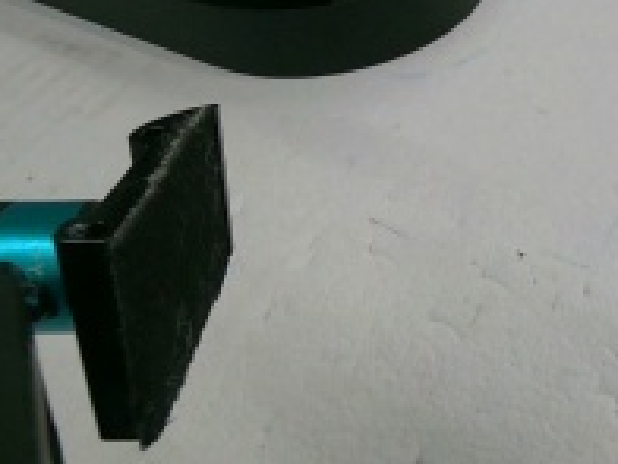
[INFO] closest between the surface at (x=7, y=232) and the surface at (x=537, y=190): the surface at (x=7, y=232)
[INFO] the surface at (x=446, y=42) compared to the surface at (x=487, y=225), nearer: the surface at (x=487, y=225)
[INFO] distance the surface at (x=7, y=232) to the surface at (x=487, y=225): 0.143 m
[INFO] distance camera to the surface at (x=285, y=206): 0.220 m
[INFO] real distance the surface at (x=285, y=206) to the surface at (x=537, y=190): 0.079 m
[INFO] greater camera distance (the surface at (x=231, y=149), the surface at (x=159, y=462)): the surface at (x=231, y=149)
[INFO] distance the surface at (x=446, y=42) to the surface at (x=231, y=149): 0.095 m
